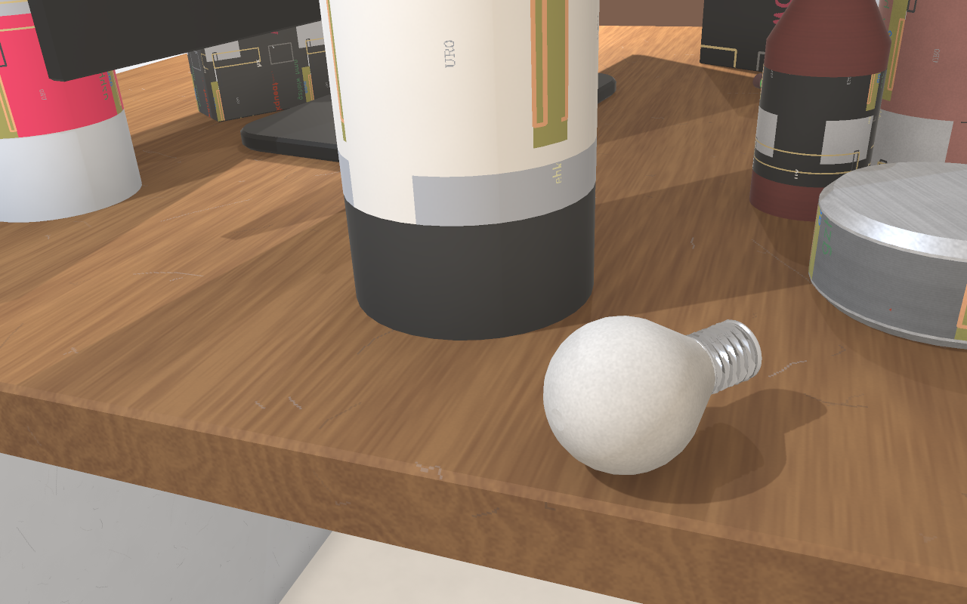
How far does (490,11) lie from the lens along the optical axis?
0.22 m

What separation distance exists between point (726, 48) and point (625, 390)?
51.4cm

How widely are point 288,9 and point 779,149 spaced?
23.2cm

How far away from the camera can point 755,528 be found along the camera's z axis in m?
0.19

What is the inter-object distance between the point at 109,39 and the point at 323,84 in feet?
0.90

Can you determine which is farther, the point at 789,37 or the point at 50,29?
the point at 789,37

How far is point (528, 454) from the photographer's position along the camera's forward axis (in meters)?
0.21

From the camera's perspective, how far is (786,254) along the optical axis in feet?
1.05

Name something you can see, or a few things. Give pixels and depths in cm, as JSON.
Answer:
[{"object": "bulb", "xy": [640, 388], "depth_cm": 18.4}]

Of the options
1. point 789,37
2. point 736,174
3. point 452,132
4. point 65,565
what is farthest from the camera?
point 65,565

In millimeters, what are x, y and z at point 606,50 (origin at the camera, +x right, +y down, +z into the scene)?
(106, -217, 713)

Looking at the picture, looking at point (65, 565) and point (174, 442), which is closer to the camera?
point (174, 442)

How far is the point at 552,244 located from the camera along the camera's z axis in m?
0.26

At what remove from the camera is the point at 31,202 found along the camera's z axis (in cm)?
38.4

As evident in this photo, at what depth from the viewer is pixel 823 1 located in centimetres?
31.9

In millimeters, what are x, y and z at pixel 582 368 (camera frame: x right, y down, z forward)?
(23, 15, 189)

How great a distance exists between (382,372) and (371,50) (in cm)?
9.5

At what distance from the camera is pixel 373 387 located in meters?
0.25
